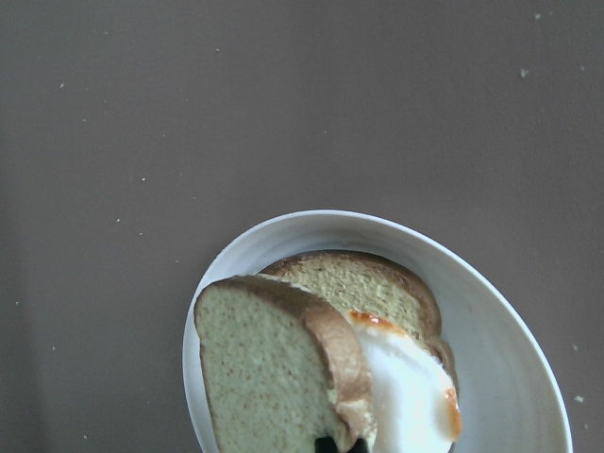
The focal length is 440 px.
Point x=507, y=64 is at a depth of 184 millimetres.
Relative to the camera, point x=54, y=46 is deeper than point x=399, y=423 by 138 millimetres.
Checking point x=182, y=378 against point x=278, y=36, the farther from the camera turns out to be point x=182, y=378.
Between point x=318, y=76 and point x=243, y=378, the greater distance from the camera belongs to point x=318, y=76.
